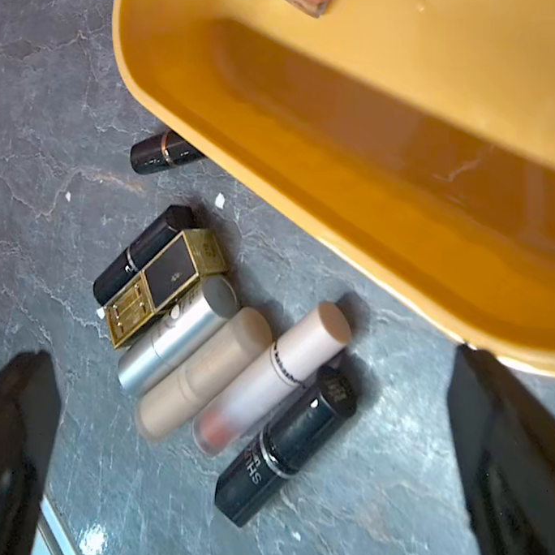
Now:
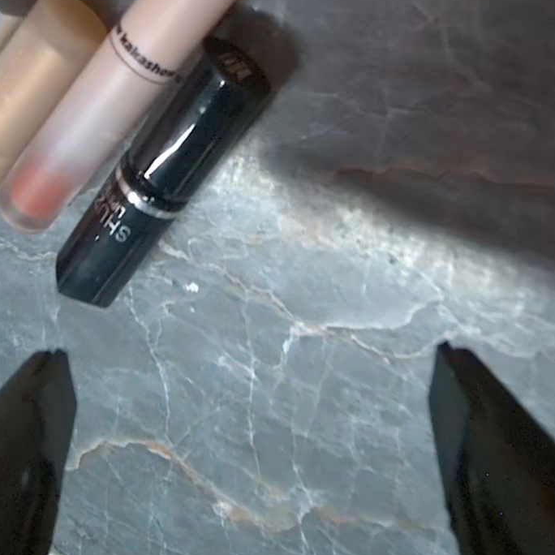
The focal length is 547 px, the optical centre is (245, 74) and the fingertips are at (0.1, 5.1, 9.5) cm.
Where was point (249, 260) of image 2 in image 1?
[334, 529]
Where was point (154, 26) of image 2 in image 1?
[292, 354]
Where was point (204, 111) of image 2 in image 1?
[311, 416]
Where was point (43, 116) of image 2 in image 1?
[227, 382]
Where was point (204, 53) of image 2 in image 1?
[318, 378]
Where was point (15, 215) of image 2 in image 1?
[200, 439]
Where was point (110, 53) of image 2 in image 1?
[268, 359]
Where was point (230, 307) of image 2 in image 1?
out of view
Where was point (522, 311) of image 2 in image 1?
out of view
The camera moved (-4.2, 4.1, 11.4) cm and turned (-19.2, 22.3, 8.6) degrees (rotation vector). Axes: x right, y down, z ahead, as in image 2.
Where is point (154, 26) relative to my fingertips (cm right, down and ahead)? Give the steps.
Same point in image 1: (292, 354)
Lens distortion: small, but non-square pixels can throw off triangulation
Estimated depth ≈ 12.8 cm
Right of the camera = (x - centre x) × depth / focal length = (154 - 245) × 12.8 / 547 = -2.1 cm
Down from the camera = (y - centre y) × depth / focal length = (26 - 74) × 12.8 / 547 = -1.1 cm
From the fingertips = (right, down, depth) - fingertips = (-2.1, -1.1, 12.8) - (0.1, 5.1, 9.5) = (-2.2, -6.2, 3.3) cm
Would closing now pinch that exact spot? no
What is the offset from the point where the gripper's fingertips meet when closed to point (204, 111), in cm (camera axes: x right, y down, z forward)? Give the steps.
Same point in image 1: (311, 416)
Lens distortion: small, but non-square pixels can throw off triangulation
Estimated depth ≈ 12.7 cm
Right of the camera = (x - centre x) × depth / focal length = (204 - 245) × 12.7 / 547 = -1.0 cm
Down from the camera = (y - centre y) × depth / focal length = (111 - 74) × 12.7 / 547 = 0.9 cm
From the fingertips = (right, down, depth) - fingertips = (-1.0, 0.9, 12.7) - (0.1, 5.1, 9.5) = (-1.1, -4.2, 3.2) cm
Would closing now pinch that exact spot? no
